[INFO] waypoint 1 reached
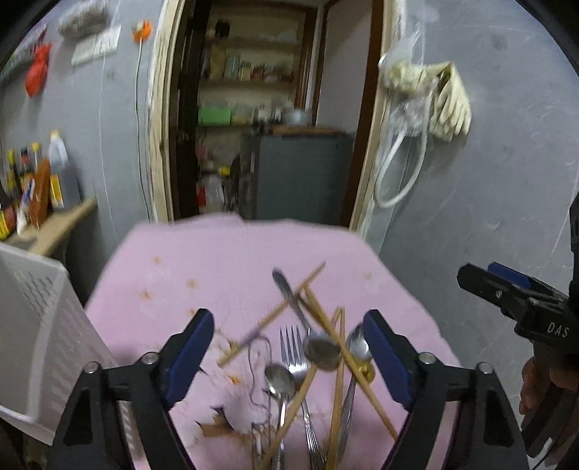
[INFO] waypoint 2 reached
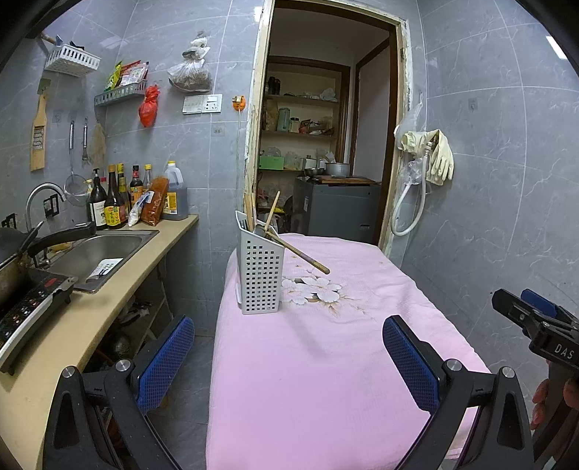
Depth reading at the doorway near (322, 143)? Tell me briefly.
Looks like 220.0 cm.

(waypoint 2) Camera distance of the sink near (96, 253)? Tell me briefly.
Estimated at 66.1 cm.

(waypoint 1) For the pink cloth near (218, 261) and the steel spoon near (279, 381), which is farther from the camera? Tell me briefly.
The pink cloth is the farther one.

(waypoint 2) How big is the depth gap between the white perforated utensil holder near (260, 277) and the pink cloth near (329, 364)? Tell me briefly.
7.8 cm farther.

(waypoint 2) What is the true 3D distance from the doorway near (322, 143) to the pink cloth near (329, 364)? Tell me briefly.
About 223.8 cm apart.

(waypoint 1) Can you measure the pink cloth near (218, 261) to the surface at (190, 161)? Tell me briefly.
roughly 117.9 cm

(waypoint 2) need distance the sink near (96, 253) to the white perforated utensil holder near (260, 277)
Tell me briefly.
Straight line: 77.2 cm.

